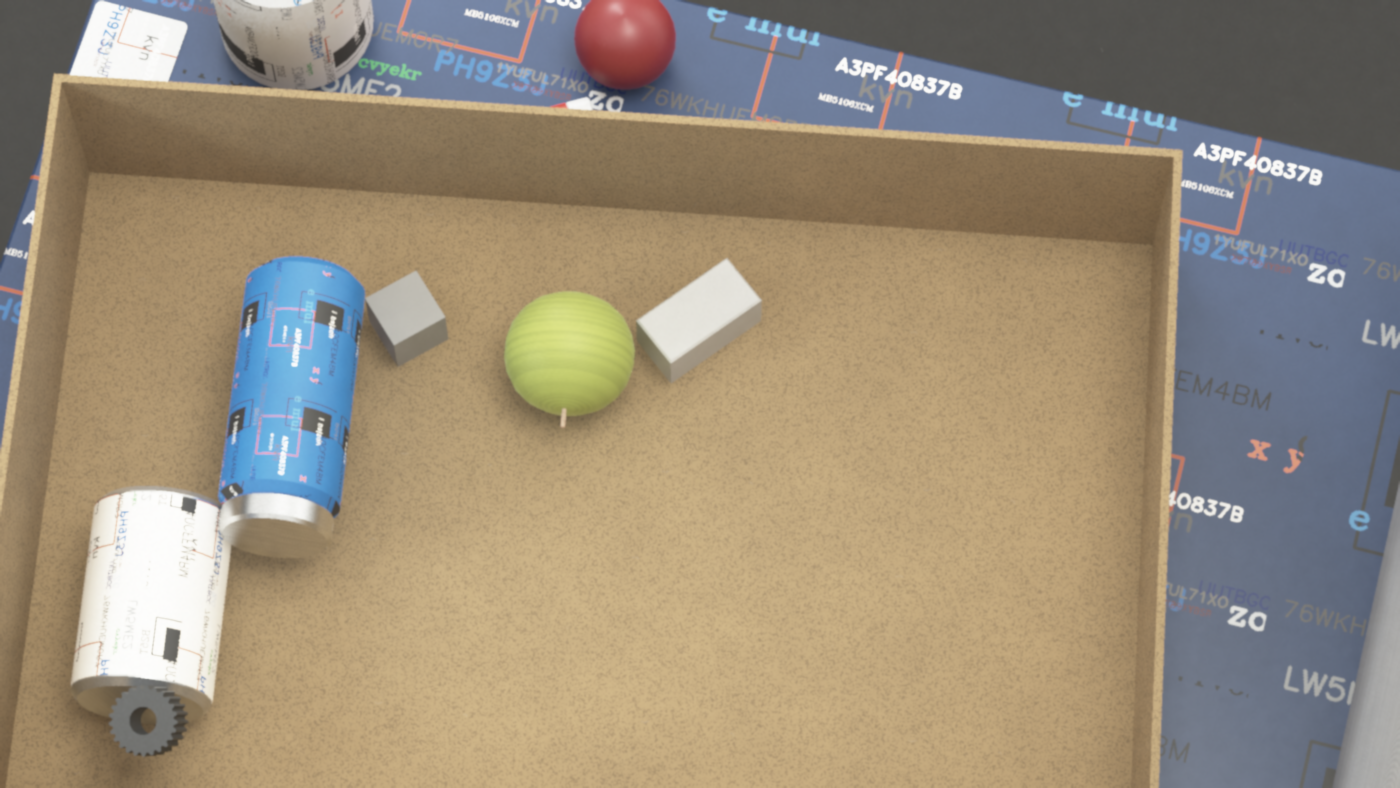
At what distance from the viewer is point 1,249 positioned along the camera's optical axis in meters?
3.364

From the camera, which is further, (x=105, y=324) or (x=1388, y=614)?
(x=105, y=324)

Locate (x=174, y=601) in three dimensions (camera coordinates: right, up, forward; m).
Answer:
(-0.272, -0.108, 2.282)

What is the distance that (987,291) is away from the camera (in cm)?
242.2

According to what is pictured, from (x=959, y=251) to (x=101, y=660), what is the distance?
1.725ft

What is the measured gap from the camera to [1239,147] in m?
2.457

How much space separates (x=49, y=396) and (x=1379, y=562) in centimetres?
72.1

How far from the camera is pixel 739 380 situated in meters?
2.403

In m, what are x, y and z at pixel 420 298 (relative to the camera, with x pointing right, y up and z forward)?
(-0.151, 0.052, 2.386)

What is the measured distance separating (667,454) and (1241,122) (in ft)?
3.714

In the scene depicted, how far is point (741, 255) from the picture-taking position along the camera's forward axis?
2.430 meters

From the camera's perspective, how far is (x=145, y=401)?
2.398 metres

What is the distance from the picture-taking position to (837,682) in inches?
92.13

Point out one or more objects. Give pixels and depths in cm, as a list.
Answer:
- block (698, 320): 238.2 cm
- can (151, 599): 227.9 cm

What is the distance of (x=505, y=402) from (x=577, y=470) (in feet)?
0.184

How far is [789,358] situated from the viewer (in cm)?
240.8

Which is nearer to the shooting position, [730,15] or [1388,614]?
[1388,614]

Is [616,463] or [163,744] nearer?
[163,744]
